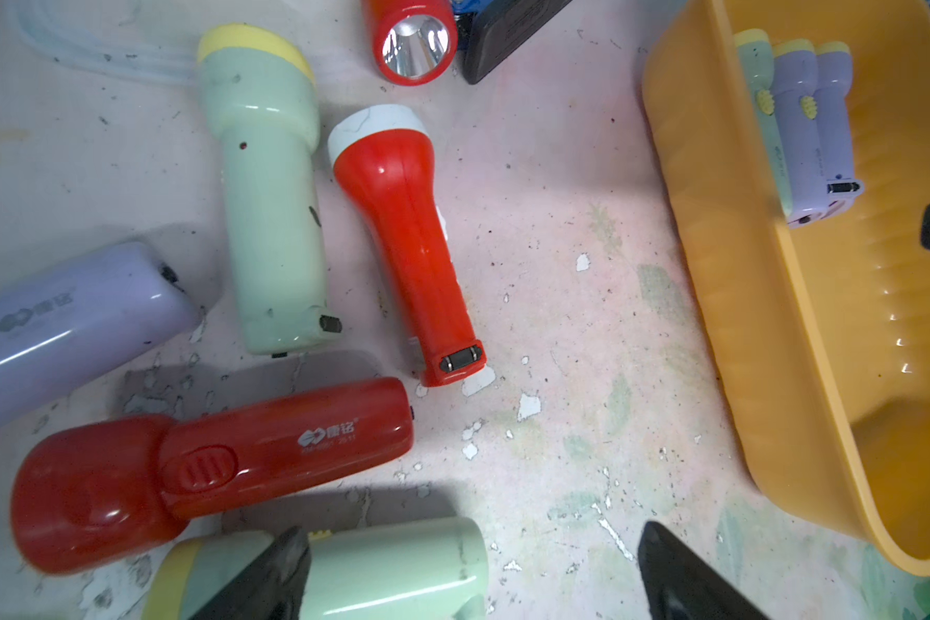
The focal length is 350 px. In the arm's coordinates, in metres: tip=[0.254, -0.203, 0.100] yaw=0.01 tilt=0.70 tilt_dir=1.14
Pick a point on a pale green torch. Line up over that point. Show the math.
Pale green torch: at (395, 574)
Spot straight below the gripper: (415, 462)
Error right in the picture ≈ -0.013 m
Error up in the picture ≈ -0.033 m
Picture right, in the arm's axes = (cos(yaw), sin(yaw)) = (cos(0.01), sin(0.01)) = (1.000, 0.010)
Picture up, in the arm's axes = (-sin(yaw), cos(yaw)) = (-0.010, 1.000)
Move = error right × picture right + error up × picture up = -0.013 × (1.000, 0.010) + (-0.033) × (-0.010, 1.000) = (-0.013, -0.033) m
New position = tip + move = (0.254, -0.203) + (-0.013, -0.033) = (0.241, -0.236) m
Length of the move = √((-0.013)² + (-0.033)²) = 0.035 m
Lined up already (within 0.02 m)? 0.035 ≥ 0.02, so no
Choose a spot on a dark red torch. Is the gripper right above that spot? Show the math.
Dark red torch: at (212, 466)
Spot straight below the gripper: (415, 462)
Error right in the picture ≈ -0.078 m
Error up in the picture ≈ 0.011 m
Picture right, in the arm's axes = (cos(yaw), sin(yaw)) = (cos(0.01), sin(0.01)) = (1.000, 0.010)
Picture up, in the arm's axes = (-sin(yaw), cos(yaw)) = (-0.010, 1.000)
Move = error right × picture right + error up × picture up = -0.078 × (1.000, 0.010) + 0.011 × (-0.010, 1.000) = (-0.078, 0.010) m
New position = tip + move = (0.254, -0.203) + (-0.078, 0.010) = (0.176, -0.193) m
Length of the move = √((-0.078)² + 0.010²) = 0.079 m
Lined up (within 0.02 m)? 0.079 ≥ 0.02, so no
